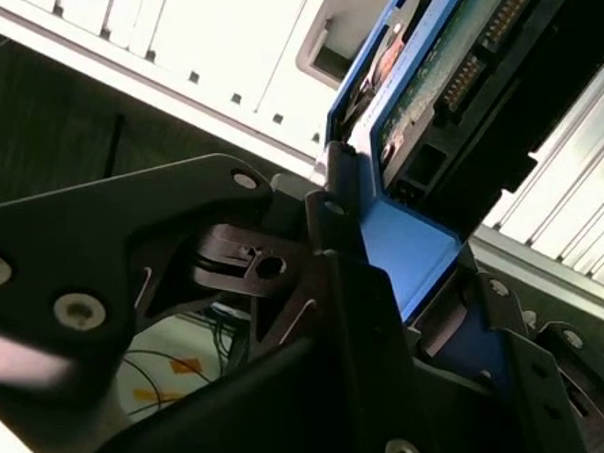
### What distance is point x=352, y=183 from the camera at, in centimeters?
14.4 centimeters

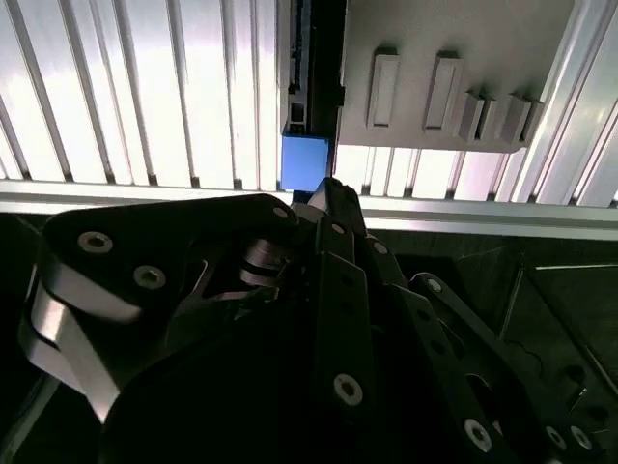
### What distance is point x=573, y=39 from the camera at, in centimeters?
28.3 centimeters

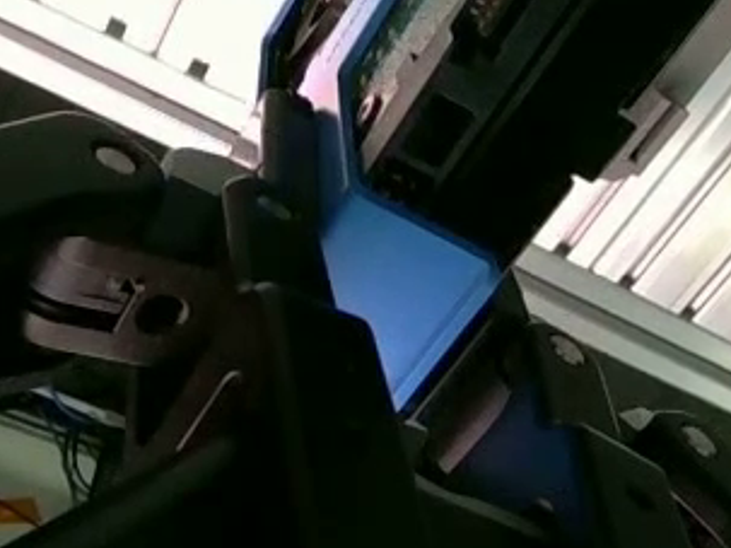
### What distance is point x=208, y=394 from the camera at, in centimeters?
9.7 centimeters

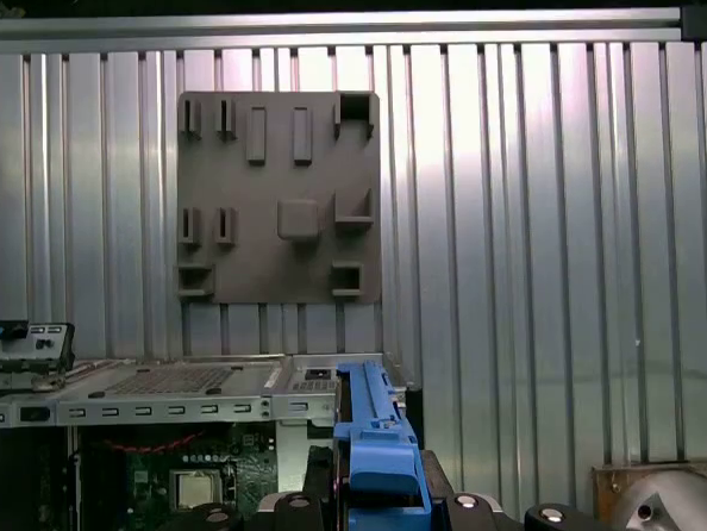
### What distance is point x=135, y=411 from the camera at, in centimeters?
30.7 centimeters

